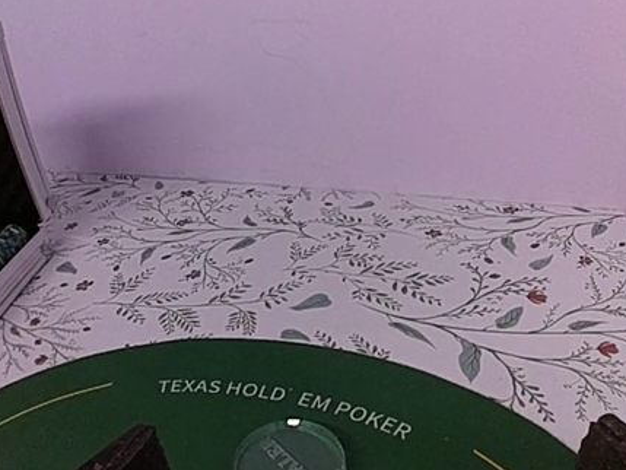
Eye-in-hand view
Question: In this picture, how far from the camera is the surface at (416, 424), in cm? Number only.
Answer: 26.6

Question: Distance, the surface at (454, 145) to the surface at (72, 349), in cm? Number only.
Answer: 39.7

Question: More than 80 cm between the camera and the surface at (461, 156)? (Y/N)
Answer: N

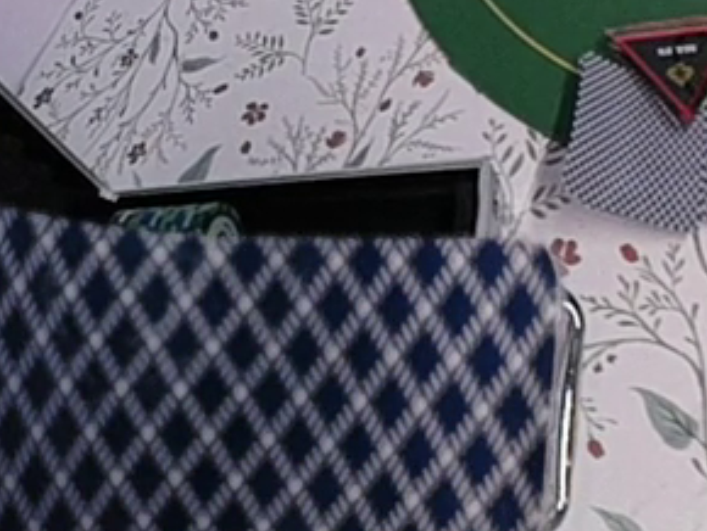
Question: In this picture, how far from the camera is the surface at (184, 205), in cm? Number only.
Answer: 41.2

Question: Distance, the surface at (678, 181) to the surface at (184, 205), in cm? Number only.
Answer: 23.7

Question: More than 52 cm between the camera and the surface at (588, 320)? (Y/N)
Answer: N

